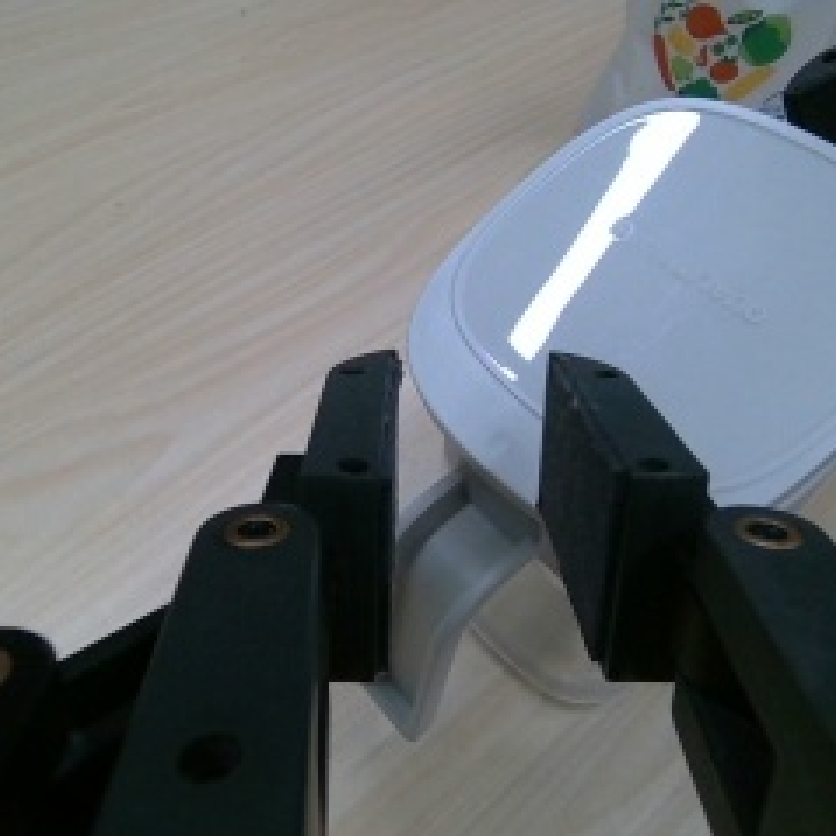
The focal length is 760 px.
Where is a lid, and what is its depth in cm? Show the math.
Pixel: (704, 253)
Edge pixels: (530, 177), (831, 455)
Span in the image = √((831 - 530)² + (455 - 177)²) = 410 px
Real span ≈ 7.9 cm
Depth = focal length × real span / span in the image = 760 × 7.9 / 410 = 14.6 cm
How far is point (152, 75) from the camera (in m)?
0.39
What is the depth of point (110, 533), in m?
0.24
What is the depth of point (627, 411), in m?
0.09
